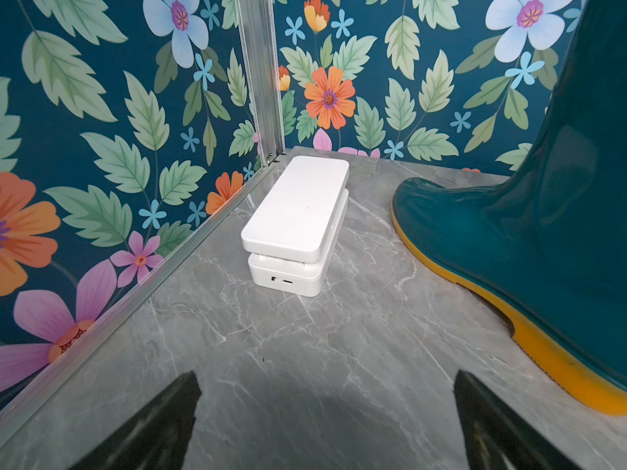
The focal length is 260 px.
Does the boot appear on the left or right relative to the tool tip? Answer in a sentence. The boot is positioned to the gripper's right.
Tell me how far the end effector's fingertips are from the sole. No need to be exact. Tell me briefly. Distance from the fingertips to the sole: 18 cm.
What's the z-distance of the boot from the camera? No need to be exact. Answer in a sentence. The depth of the boot is 15 cm.
